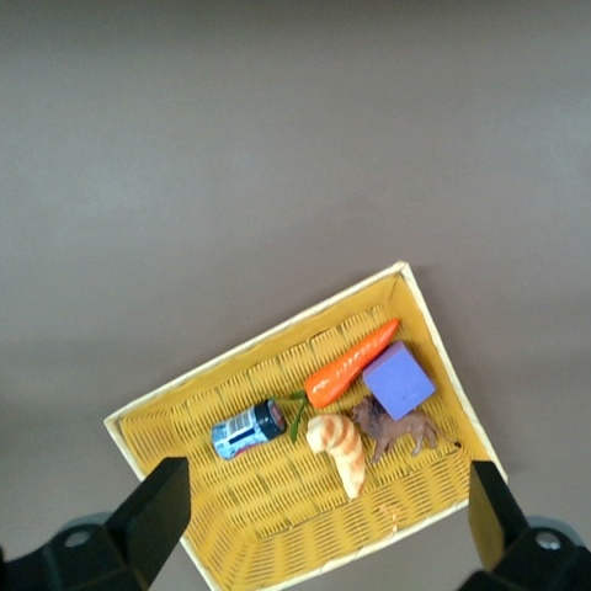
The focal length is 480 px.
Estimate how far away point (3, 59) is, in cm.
54.1
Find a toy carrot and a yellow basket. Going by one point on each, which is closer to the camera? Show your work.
Toy carrot: pixel (329, 382), depth ≈ 56.0 cm
Yellow basket: pixel (277, 522), depth ≈ 62.5 cm
Comparison: 56.0 < 62.5
Answer: toy carrot
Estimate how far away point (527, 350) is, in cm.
58.8
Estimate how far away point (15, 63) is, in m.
0.542
